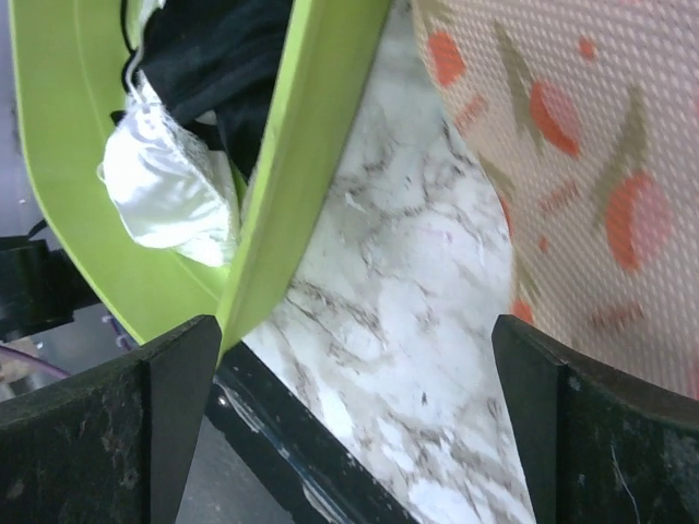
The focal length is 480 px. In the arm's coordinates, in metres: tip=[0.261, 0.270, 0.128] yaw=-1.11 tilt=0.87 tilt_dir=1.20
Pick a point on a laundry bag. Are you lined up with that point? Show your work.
Laundry bag: pixel (157, 288)
Spot straight below the gripper: (504, 250)
Gap right in the picture ≈ -0.269 m
Gap up in the picture ≈ -0.063 m
Picture right, in the arm's axes = (cos(yaw), sin(yaw)) = (cos(-1.11), sin(-1.11)) = (0.445, -0.896)
Picture up, in the arm's axes = (-sin(yaw), cos(yaw)) = (0.896, 0.445)
Move = gap right × picture right + gap up × picture up = -0.269 × (0.445, -0.896) + (-0.063) × (0.896, 0.445) = (-0.176, 0.213) m
Goal = tip + move = (0.261, 0.270) + (-0.176, 0.213) = (0.085, 0.483) m
Distance to move = √((-0.176)² + 0.213²) = 0.276 m
Lined up (within 0.02 m)? 0.276 ≥ 0.02, so no
